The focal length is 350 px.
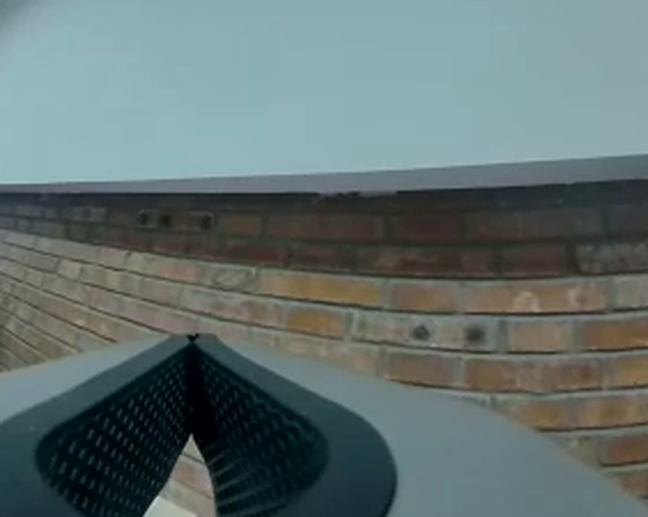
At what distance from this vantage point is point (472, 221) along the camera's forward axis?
1.994 feet

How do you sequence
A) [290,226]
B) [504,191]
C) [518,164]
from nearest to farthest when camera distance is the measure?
[518,164], [504,191], [290,226]

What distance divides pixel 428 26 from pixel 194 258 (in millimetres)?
651

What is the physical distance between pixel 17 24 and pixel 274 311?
219.1 centimetres

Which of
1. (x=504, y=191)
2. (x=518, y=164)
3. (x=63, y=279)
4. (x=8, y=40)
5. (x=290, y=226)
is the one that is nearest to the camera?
(x=518, y=164)

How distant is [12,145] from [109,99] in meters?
0.553

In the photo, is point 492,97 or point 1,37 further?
point 1,37

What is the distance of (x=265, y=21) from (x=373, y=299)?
0.596 meters

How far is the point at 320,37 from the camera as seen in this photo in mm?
577

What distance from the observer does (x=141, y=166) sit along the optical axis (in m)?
0.643

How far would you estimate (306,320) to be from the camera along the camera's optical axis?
2.140 feet

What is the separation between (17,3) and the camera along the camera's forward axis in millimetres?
1234

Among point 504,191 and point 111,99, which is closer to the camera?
point 504,191

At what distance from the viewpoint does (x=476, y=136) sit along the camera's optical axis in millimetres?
485

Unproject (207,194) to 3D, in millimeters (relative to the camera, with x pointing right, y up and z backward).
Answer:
(-260, 143, -751)

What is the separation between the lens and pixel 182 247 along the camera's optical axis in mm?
745

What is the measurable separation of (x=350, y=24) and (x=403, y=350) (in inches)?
22.71

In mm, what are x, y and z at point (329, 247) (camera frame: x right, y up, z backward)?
(11, 21, -663)

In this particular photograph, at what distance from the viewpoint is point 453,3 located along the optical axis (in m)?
0.518

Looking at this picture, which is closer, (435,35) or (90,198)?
(435,35)

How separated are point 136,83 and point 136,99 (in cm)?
5.8

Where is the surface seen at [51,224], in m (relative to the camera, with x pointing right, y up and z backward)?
(-0.872, 0.072, -0.892)

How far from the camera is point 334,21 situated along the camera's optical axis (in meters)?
0.575
